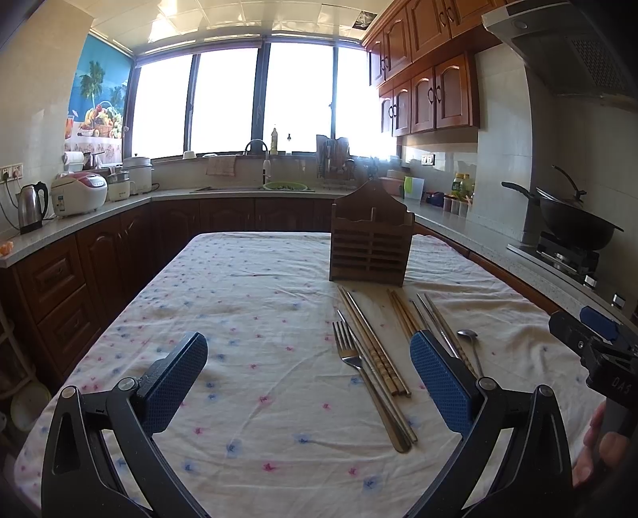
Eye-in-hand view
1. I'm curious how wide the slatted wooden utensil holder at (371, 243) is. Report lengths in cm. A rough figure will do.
14 cm
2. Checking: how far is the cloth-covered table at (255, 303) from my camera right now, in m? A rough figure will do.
0.36 m
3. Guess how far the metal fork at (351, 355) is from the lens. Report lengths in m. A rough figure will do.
0.26 m
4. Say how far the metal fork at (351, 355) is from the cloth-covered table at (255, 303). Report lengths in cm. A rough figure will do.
16 cm
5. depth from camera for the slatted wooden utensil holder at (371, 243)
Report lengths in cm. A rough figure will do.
41 cm
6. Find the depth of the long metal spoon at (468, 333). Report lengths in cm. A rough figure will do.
28 cm
